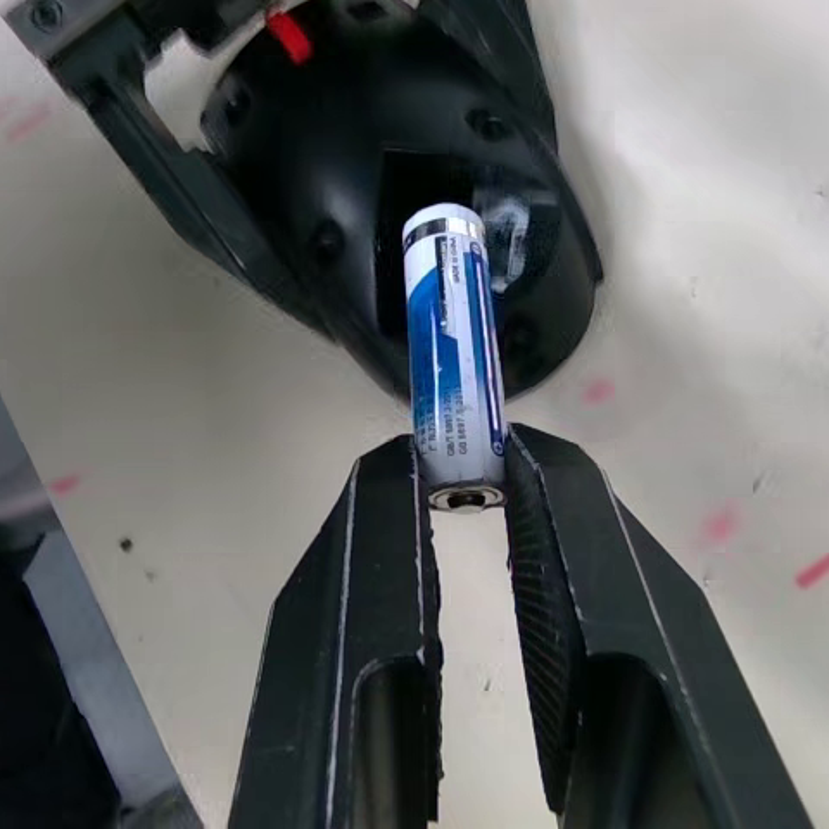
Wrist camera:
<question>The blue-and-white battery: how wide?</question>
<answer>approx. 1.3 cm</answer>
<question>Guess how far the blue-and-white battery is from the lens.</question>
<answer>approx. 9.7 cm</answer>
